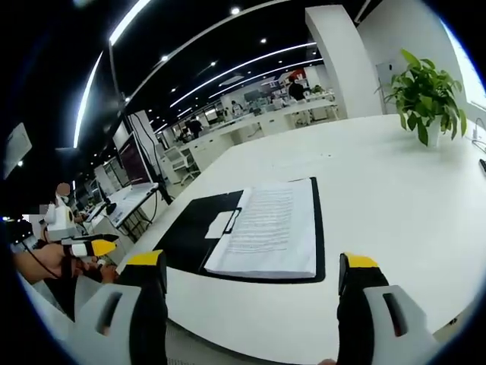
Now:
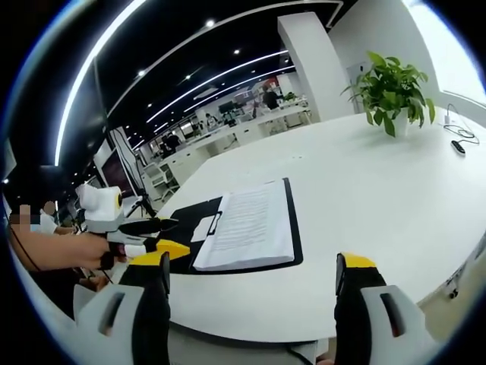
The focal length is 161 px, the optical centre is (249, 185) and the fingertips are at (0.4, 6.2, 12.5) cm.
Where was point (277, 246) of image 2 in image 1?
[299, 258]
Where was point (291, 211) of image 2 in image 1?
[317, 216]
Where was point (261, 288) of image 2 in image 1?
[276, 303]
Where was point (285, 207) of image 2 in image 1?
[311, 211]
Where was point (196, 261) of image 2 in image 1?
[208, 261]
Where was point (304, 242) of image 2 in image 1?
[329, 257]
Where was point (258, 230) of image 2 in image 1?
[280, 236]
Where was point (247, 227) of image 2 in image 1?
[268, 231]
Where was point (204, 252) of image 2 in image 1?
[218, 253]
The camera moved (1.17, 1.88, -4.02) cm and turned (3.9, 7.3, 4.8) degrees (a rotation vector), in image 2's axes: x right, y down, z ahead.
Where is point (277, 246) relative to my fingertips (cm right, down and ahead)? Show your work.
Match in image 1: (299, 258)
Lens distortion: too large to triangulate
Depth ≈ 27.9 cm
Right of the camera ≈ 5.2 cm
Down from the camera ≈ 11.2 cm
Offset = (right, down, depth) − fingertips = (5.2, 11.2, 27.9) − (0.4, 6.2, 12.5) = (4.8, 5.0, 15.4) cm
Between the fingers? no
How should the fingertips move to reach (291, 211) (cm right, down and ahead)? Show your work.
Match in image 1: (317, 216)
Lens distortion: too large to triangulate
Depth ≈ 36.9 cm
Right of the camera ≈ 9.9 cm
Down from the camera ≈ 6.0 cm
Offset = (right, down, depth) − fingertips = (9.9, 6.0, 36.9) − (0.4, 6.2, 12.5) = (9.5, -0.2, 24.4) cm
Between the fingers? no
